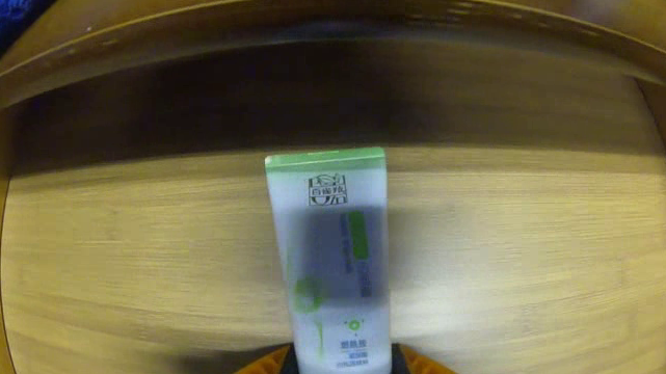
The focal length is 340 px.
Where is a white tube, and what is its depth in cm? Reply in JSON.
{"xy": [326, 186], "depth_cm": 10.2}
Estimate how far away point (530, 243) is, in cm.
15.0
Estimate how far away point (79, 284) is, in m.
0.145
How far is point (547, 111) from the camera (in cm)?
15.8
